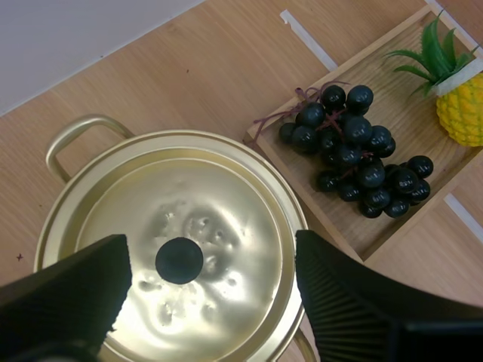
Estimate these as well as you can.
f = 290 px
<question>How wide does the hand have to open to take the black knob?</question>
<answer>2.6 cm</answer>
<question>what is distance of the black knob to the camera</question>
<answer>15.9 cm</answer>
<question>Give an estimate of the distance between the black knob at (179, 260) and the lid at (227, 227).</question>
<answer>4.3 cm</answer>
